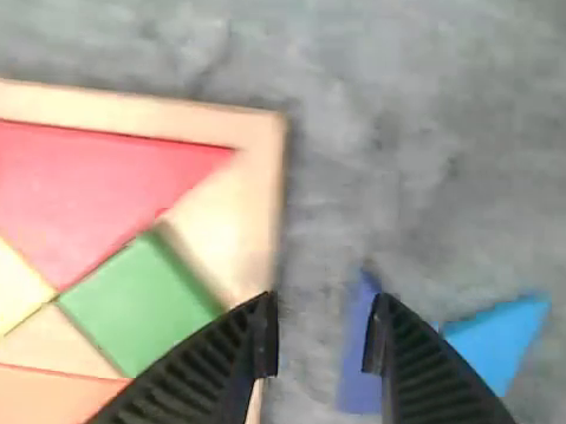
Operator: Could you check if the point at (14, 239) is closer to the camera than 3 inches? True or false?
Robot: False.
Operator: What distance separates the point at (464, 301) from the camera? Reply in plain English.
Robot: Depth: 6.6 inches.
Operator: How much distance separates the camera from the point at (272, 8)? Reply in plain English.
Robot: 5.7 inches or so.
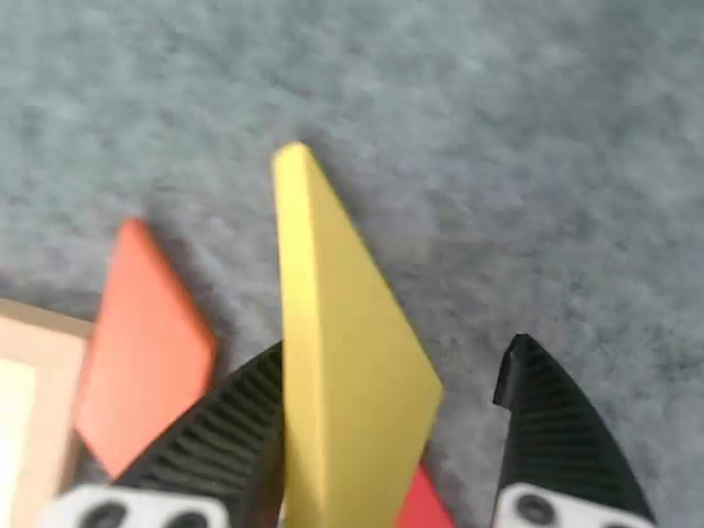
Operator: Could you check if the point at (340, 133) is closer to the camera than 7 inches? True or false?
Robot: True.
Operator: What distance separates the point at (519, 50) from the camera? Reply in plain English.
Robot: Depth: 4.6 inches.
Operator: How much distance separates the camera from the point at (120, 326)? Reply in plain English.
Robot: 4.4 inches or so.
